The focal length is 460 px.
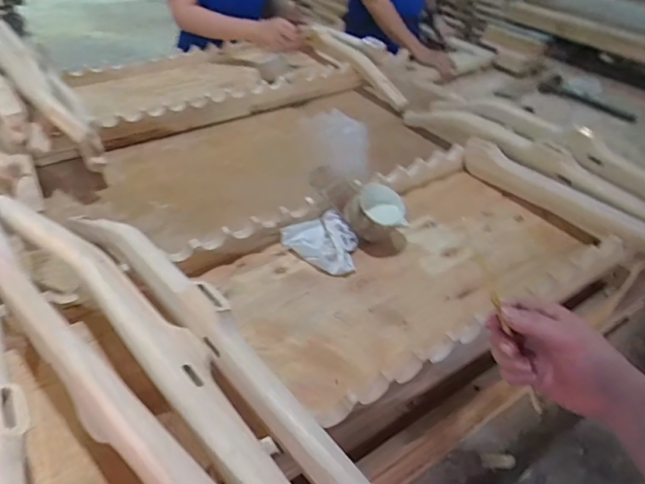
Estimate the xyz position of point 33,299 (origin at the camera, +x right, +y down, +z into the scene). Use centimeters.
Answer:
(-34.6, 6.9, 55.3)

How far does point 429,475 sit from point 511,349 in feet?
1.195

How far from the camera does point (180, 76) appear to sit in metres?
1.228

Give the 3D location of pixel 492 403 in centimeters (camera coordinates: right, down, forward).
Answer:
(25.1, 23.8, 68.1)

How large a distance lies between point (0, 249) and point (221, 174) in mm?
460

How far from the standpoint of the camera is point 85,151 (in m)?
0.880

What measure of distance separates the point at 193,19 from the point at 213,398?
1.136 m

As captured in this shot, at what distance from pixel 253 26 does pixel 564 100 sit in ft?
3.334

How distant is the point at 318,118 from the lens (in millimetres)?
1175

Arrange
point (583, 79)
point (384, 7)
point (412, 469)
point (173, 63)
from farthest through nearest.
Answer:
point (384, 7) > point (583, 79) > point (173, 63) > point (412, 469)

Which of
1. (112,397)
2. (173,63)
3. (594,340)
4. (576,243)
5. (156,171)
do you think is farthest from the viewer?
(173,63)

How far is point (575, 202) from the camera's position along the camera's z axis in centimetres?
75.6

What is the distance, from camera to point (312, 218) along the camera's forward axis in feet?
2.492

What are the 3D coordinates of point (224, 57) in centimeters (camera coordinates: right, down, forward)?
(-27.8, -52.0, 130.6)

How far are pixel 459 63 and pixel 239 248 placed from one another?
1357 millimetres

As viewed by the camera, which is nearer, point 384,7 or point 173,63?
point 173,63

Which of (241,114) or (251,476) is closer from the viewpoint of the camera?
(251,476)

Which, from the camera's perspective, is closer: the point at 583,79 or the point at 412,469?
the point at 412,469

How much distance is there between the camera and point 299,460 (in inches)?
16.91

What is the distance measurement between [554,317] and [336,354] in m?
0.277

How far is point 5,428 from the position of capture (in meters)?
0.420

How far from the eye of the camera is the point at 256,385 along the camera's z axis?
473 millimetres

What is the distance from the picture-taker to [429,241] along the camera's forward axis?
2.497ft
